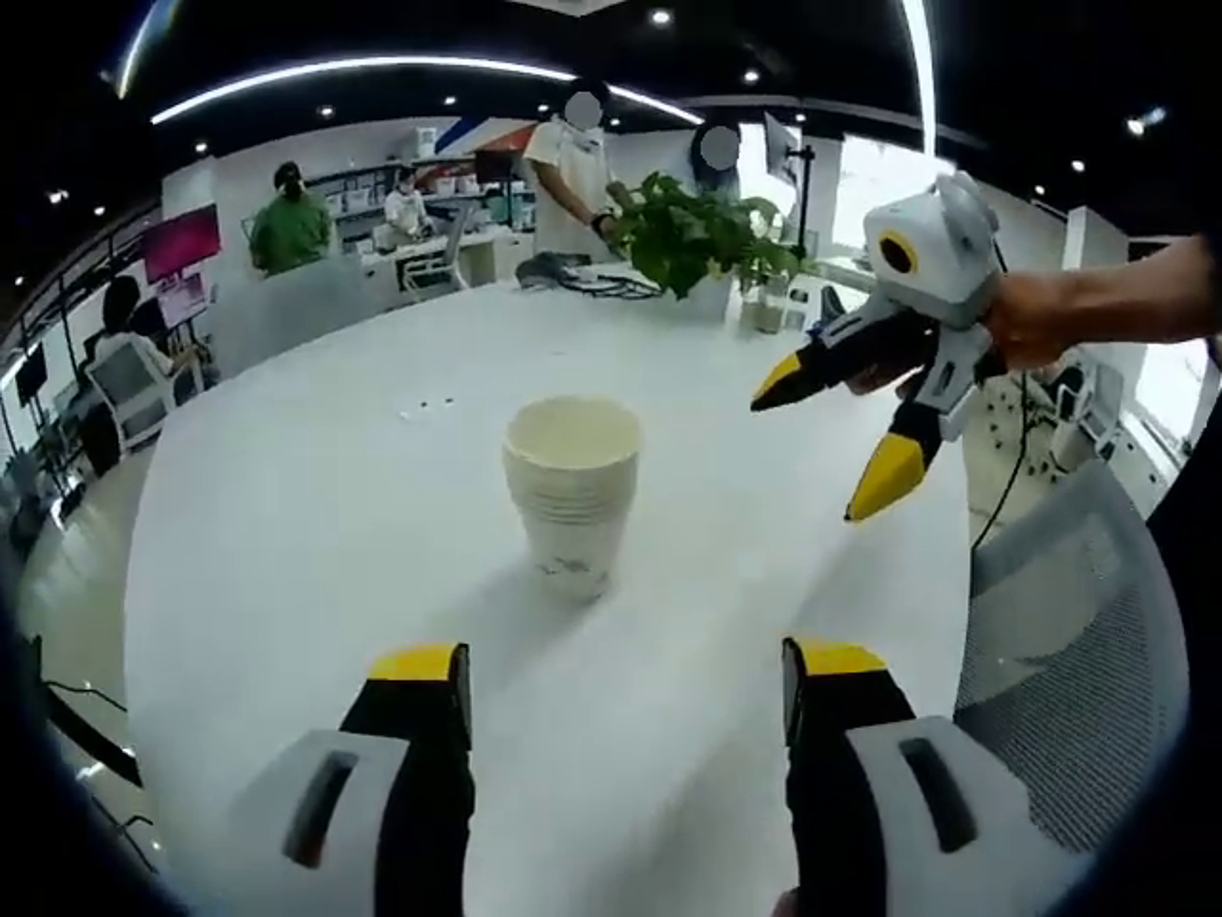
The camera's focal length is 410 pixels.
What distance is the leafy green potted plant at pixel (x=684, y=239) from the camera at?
about 65.7 cm
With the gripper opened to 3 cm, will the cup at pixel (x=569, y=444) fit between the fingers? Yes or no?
no
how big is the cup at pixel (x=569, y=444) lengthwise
about 12.2 cm
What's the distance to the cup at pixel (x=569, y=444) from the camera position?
about 22.1 cm
